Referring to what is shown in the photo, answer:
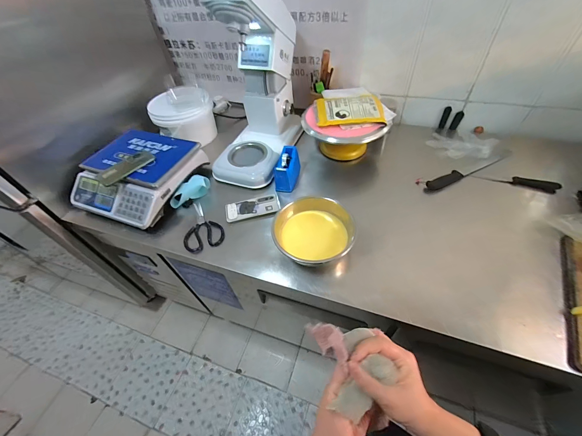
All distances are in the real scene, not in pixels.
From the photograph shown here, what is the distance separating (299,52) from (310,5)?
0.147 meters

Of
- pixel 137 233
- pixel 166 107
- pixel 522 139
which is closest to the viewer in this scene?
pixel 137 233

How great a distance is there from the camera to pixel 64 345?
1.330 m

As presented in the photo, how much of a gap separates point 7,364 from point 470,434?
1.939 m

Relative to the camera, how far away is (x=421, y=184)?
2.710 ft

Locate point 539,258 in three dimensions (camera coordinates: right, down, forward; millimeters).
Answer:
(615, 99, 647)

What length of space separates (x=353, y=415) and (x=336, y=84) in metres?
1.060

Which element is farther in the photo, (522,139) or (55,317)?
(55,317)

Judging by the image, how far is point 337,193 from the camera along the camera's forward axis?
967mm

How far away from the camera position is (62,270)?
5.270 ft

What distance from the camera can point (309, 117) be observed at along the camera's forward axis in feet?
2.951

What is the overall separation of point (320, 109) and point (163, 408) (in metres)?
1.394

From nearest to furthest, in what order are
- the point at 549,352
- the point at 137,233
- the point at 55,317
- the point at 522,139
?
1. the point at 549,352
2. the point at 137,233
3. the point at 522,139
4. the point at 55,317

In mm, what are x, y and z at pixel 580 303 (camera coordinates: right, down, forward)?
(624, 184, 565)

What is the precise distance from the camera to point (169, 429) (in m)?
1.090

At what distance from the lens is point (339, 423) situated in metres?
0.304

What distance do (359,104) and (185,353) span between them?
1.351 m

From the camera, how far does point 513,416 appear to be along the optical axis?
1.007 metres

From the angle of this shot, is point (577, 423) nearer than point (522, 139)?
Yes

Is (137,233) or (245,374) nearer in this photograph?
(137,233)

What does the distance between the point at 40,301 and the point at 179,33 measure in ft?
5.364

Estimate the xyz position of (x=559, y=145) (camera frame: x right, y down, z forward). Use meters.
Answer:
(1.018, -0.276, 0.994)

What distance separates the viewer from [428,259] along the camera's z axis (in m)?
0.651
